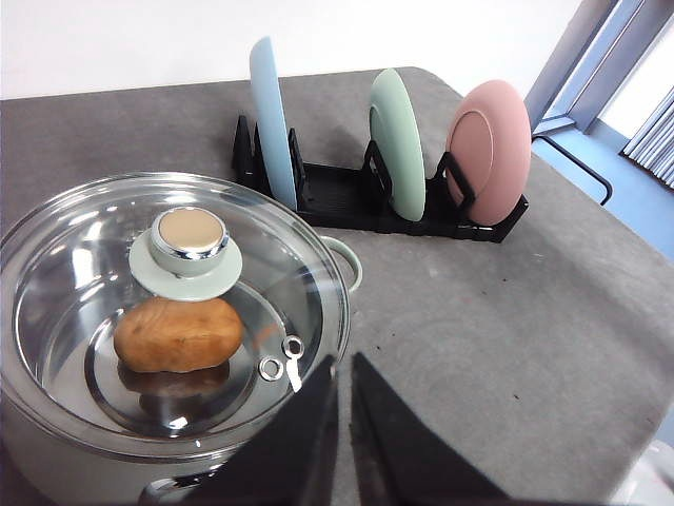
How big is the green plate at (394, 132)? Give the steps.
Physical span: about 19.6 cm
Opposite edges: (381, 73), (413, 221)
Span in the image = sqrt((413 - 381)^2 + (221 - 73)^2) = 151 px
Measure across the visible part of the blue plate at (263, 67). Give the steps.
Physical span: about 2.8 cm
Opposite edges: (259, 127), (285, 123)
Span in the image = sqrt((285 - 259)^2 + (127 - 123)^2) = 26 px
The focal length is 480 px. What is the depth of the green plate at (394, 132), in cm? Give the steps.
Depth = focal length * physical span / span in the image = 480 * 19.6 / 151 = 62.3 cm
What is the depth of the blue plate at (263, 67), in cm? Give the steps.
Depth = focal length * physical span / span in the image = 480 * 2.8 / 26 = 51.7 cm
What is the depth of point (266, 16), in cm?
80.0
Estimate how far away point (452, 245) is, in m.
0.70
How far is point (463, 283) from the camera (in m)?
0.65
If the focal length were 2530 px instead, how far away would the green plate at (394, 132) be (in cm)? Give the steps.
Depth = focal length * physical span / span in the image = 2530 * 19.6 / 151 = 328.4 cm
